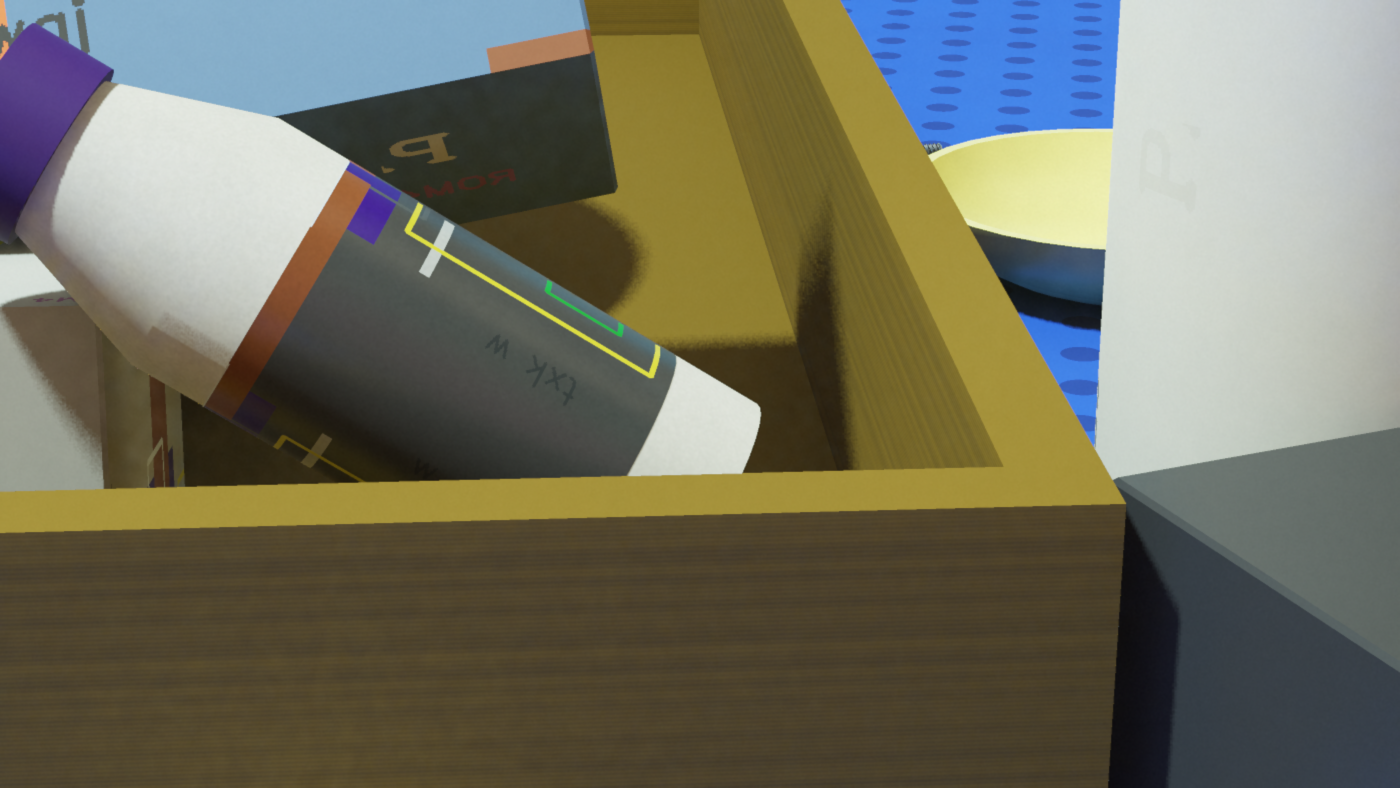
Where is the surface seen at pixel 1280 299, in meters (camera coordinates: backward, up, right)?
(-0.395, 0.014, 0.086)

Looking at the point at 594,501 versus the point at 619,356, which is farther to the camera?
the point at 619,356

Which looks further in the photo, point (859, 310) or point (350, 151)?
point (859, 310)

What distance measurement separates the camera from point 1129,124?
0.41m

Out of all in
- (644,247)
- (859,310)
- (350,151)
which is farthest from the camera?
(644,247)

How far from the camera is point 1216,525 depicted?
35.1 centimetres

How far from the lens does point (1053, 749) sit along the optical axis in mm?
360

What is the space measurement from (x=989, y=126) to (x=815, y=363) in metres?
0.25

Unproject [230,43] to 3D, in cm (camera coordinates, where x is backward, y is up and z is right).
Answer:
(-45.1, 6.0, -8.0)

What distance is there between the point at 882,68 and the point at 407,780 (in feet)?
1.85

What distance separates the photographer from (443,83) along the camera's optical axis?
0.45 meters

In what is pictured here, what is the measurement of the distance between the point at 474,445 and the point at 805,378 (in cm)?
22.5

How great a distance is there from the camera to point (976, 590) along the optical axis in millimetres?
350

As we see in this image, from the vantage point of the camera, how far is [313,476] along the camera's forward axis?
54.4cm

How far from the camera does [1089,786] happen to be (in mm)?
362

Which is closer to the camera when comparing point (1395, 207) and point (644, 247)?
point (1395, 207)

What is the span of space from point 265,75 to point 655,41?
46.8 centimetres

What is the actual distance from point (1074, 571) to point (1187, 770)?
0.110ft

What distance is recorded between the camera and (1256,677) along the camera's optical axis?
0.34 m

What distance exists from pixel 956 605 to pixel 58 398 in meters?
0.14

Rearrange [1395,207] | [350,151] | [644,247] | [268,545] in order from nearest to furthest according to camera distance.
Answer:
[268,545] → [1395,207] → [350,151] → [644,247]

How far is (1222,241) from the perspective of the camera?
0.40 m

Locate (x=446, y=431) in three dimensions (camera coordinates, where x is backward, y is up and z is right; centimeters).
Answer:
(-38.0, -0.5, -3.6)
